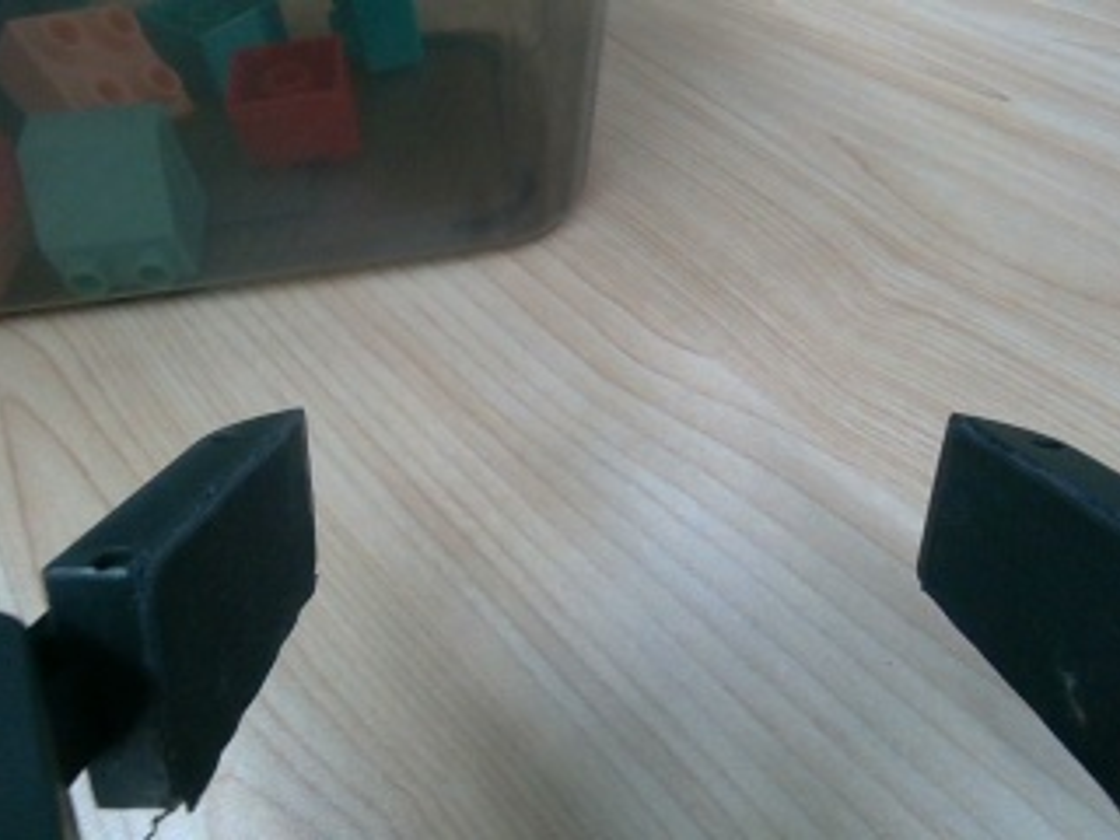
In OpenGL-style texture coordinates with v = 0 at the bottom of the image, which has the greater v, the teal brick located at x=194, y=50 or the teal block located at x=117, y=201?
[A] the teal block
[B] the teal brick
[B]
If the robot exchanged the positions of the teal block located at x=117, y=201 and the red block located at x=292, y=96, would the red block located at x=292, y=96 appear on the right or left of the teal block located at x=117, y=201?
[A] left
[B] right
[A]
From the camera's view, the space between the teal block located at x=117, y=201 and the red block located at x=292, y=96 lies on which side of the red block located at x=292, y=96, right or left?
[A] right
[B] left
[B]
